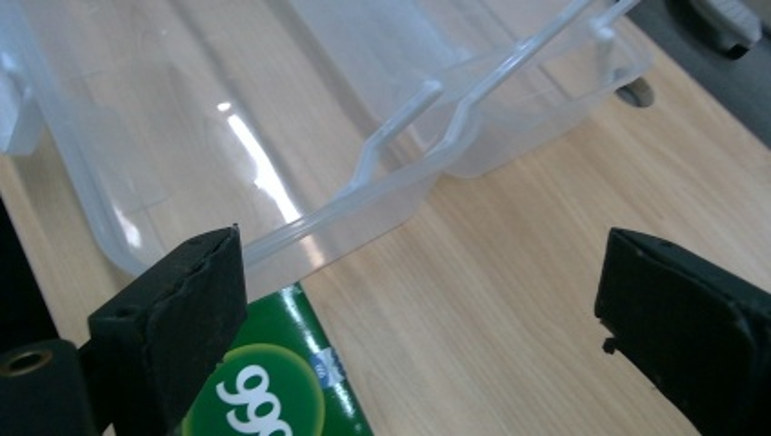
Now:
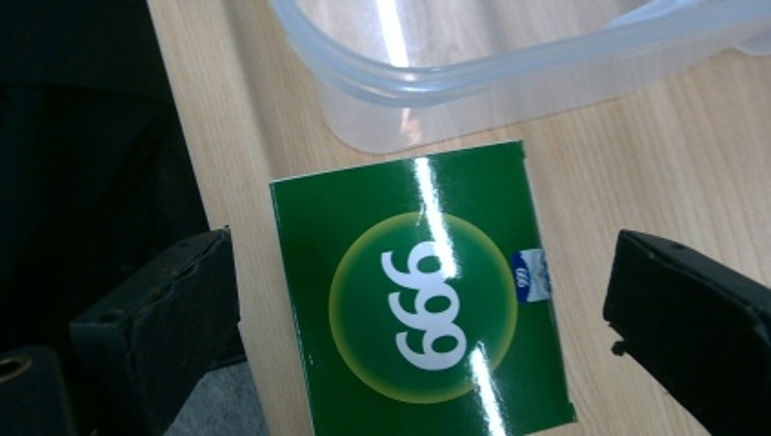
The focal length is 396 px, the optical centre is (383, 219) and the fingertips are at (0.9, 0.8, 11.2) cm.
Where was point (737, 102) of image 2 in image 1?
[481, 205]
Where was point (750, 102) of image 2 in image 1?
[489, 203]
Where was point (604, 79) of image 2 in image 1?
[385, 213]
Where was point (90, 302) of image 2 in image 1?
out of view
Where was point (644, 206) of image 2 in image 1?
[446, 290]
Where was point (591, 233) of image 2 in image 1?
[415, 322]
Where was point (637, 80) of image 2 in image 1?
[410, 207]
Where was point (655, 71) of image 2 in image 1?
[419, 198]
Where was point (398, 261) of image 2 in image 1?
[229, 387]
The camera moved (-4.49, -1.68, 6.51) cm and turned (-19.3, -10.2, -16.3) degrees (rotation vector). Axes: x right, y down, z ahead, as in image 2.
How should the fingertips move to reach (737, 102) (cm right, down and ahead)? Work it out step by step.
Same point in image 1: (481, 205)
Lens distortion: small
With the camera's turn undone = (481, 205) rotated by (19.3, 10.2, 16.3) degrees = (589, 104)
Shift in x = 589 − 737 = -148 px
Pixels from centre = 589 − 383 = 206 px
Depth = (focal length × move right − pixels from centre × move ahead) ÷ shift = (396 × (-4.49) − 206 × 6.51) ÷ (-148) = (-1778.04 − 1341.06) ÷ (-148) = -3119.1 ÷ (-148) = 21.1 cm
Right of the camera ≈ 19.0 cm
Down from the camera ≈ -6.3 cm
From the fingertips = (right, down, depth) − fingertips = (19.0, -6.3, 21.1) − (0.9, 0.8, 11.2) = (18.1, -7.1, 9.9) cm
Between the fingers? no
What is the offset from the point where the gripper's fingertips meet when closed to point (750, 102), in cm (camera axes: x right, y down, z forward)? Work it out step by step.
Same point in image 1: (489, 203)
Lens distortion: small
With the camera's turn undone = (489, 203) rotated by (19.3, 10.2, 16.3) degrees = (599, 105)
Shift in x = 599 − 750 = -151 px
Pixels from centre = 599 − 383 = 216 px
Depth = (focal length × move right − pixels from centre × move ahead) ÷ shift = (396 × (-4.49) − 216 × 6.51) ÷ (-151) = (-1778.04 − 1406.16) ÷ (-151) = -3184.2 ÷ (-151) = 21.1 cm
Right of the camera ≈ 19.7 cm
Down from the camera ≈ -6.3 cm
From the fingertips = (right, down, depth) − fingertips = (19.7, -6.3, 21.1) − (0.9, 0.8, 11.2) = (18.8, -7.1, 9.9) cm
Between the fingers? no
